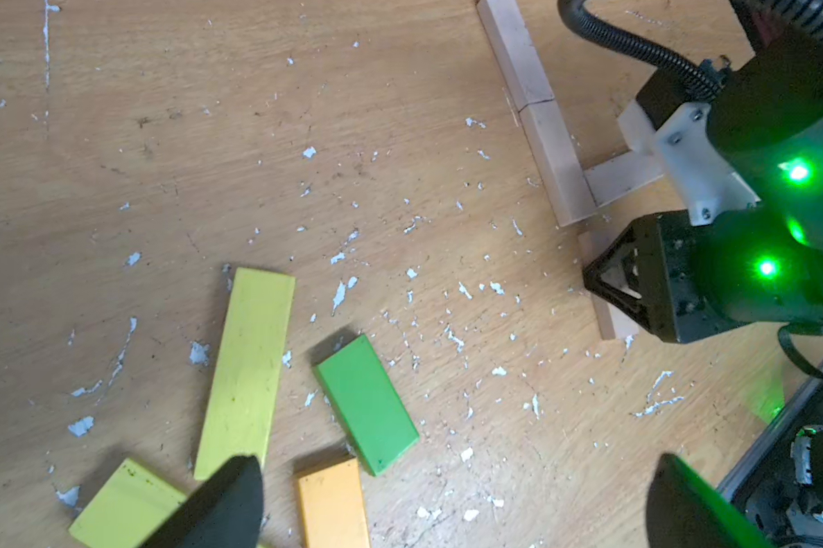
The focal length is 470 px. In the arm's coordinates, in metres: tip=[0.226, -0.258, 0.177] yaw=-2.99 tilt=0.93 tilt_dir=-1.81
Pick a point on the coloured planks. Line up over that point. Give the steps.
Coloured planks: at (244, 370)
Going straight down, the gripper lands at: (290, 435)
Offset right in the picture ≈ -0.027 m
Offset up in the picture ≈ 0.027 m
Picture right, in the arm's axes = (cos(yaw), sin(yaw)) = (cos(-2.99), sin(-2.99)) = (-0.989, -0.151)
Picture up, in the arm's axes = (-sin(yaw), cos(yaw)) = (0.151, -0.989)
Move = offset right * picture right + offset up * picture up = -0.027 * (-0.989, -0.151) + 0.027 * (0.151, -0.989) = (0.031, -0.023) m
New position = tip + move = (0.226, -0.258) + (0.031, -0.023) = (0.257, -0.281) m
Distance to move = sqrt(0.031^2 + (-0.023)^2) = 0.039 m
Lined up already (within 0.02 m)? 0.039 >= 0.02, so no
